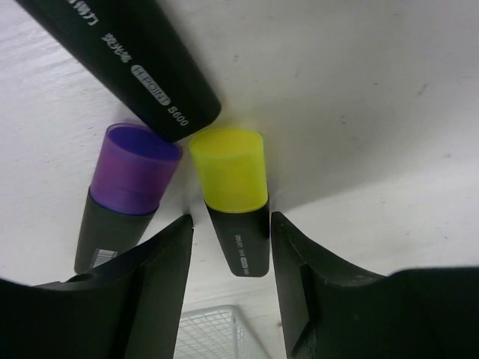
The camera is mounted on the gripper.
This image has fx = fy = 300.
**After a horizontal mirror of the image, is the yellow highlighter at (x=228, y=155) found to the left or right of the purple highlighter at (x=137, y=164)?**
Left

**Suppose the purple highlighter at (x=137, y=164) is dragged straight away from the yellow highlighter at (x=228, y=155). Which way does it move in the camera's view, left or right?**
Left

